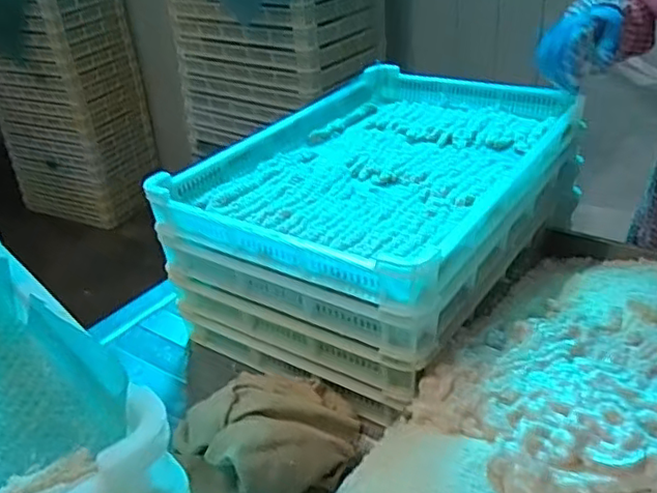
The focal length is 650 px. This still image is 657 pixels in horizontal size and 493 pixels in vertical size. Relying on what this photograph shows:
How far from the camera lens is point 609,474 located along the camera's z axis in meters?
0.516

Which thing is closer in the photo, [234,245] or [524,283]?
[234,245]

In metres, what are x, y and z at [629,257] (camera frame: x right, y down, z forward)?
(0.426, 0.015, 0.916)

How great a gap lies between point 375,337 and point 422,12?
1.589 metres

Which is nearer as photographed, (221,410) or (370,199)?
(221,410)

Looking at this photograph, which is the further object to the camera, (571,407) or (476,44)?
(476,44)

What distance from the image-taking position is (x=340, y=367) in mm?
751

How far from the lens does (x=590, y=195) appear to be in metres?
2.051

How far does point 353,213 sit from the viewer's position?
31.65 inches

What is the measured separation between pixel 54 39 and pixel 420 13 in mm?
1408

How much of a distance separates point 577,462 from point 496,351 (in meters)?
0.173

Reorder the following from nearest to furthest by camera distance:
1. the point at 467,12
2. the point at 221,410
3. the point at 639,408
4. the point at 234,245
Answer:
the point at 639,408, the point at 221,410, the point at 234,245, the point at 467,12

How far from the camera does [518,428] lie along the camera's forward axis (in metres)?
0.582

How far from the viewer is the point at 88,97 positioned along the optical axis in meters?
2.664

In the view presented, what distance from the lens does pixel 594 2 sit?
86.1cm

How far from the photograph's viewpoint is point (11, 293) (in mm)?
547

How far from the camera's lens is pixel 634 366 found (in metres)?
0.627

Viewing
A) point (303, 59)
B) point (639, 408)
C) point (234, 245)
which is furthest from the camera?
point (303, 59)

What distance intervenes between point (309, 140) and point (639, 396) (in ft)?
2.054

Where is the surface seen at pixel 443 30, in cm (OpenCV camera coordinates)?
(35.9, -67.8, 202.9)

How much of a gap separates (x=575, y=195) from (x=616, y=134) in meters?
1.053

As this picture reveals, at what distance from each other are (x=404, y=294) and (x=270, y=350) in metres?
0.255

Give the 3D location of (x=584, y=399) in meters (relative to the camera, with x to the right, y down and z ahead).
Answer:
(0.229, 0.136, 0.577)
